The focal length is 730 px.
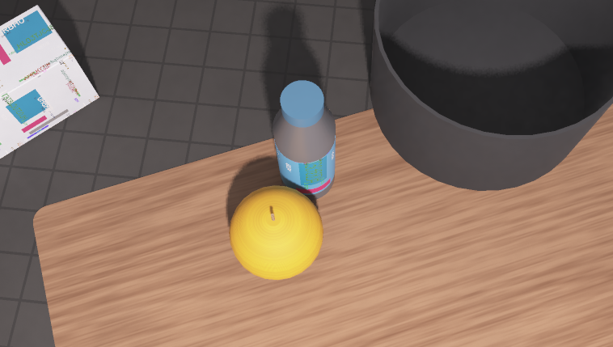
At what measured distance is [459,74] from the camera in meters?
0.660

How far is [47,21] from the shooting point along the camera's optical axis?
609mm

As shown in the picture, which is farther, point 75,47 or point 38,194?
point 75,47

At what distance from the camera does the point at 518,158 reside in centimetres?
55.1

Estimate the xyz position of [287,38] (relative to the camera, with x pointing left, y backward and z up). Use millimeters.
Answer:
(18, -685, 127)

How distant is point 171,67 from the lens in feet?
2.221

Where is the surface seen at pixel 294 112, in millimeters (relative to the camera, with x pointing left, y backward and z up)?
(8, -497, 42)

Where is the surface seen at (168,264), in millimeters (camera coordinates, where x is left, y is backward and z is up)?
(114, -608, -76)

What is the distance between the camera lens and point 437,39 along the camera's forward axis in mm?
674

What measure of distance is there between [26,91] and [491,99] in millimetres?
396

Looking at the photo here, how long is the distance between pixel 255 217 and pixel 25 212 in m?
0.217

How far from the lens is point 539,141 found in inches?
20.56

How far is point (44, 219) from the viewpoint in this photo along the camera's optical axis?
24.64 inches

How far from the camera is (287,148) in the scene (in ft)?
1.743

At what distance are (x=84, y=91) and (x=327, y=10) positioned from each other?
0.776 ft

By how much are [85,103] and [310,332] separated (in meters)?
0.287

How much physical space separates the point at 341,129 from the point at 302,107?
0.154 meters

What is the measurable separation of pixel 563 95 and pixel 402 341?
0.263 m

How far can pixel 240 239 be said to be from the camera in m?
0.554
